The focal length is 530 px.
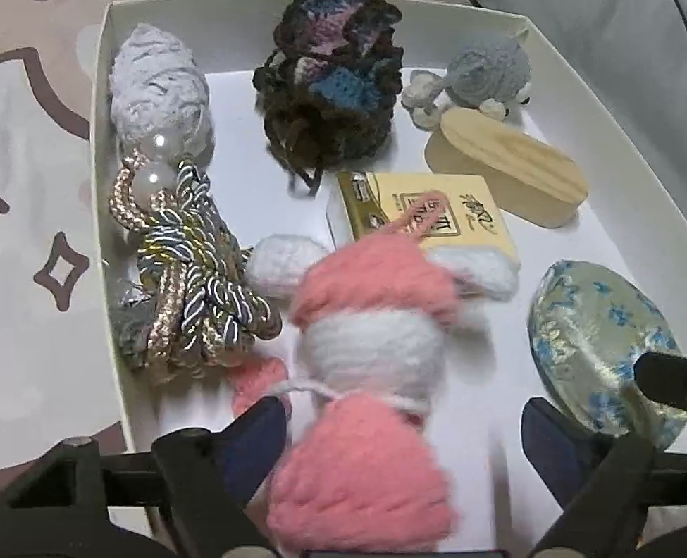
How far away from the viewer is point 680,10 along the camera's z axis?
11.75 inches

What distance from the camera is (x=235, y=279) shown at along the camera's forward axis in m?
0.171

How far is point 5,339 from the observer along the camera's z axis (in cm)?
18.3

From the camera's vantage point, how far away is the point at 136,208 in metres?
0.179

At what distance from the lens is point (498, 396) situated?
210 mm

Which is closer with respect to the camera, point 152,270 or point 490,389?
point 152,270

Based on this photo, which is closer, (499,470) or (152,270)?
(152,270)

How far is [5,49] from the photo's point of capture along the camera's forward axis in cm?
26.1

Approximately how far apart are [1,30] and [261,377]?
0.976ft

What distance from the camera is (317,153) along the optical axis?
0.790ft

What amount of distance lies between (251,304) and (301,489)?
2.52 inches

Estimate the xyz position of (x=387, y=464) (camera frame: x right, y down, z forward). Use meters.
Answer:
(0.010, 0.045, 0.123)

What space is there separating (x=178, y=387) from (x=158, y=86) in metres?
0.125

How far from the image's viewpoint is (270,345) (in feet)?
0.655

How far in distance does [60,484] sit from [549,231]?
0.850 ft

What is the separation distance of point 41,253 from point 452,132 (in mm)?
206

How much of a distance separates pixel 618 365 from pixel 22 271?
0.255 metres

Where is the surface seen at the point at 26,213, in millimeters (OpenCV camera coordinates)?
(-150, -31, 214)

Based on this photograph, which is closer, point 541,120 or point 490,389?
point 490,389

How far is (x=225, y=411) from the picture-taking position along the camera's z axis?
184 millimetres

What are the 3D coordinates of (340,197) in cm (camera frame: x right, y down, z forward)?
(-0.1, -3.4, 21.6)

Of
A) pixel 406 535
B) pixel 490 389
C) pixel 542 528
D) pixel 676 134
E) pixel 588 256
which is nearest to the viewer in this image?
pixel 406 535

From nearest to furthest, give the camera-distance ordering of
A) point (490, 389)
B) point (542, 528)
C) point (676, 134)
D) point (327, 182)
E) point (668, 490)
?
1. point (668, 490)
2. point (542, 528)
3. point (490, 389)
4. point (327, 182)
5. point (676, 134)
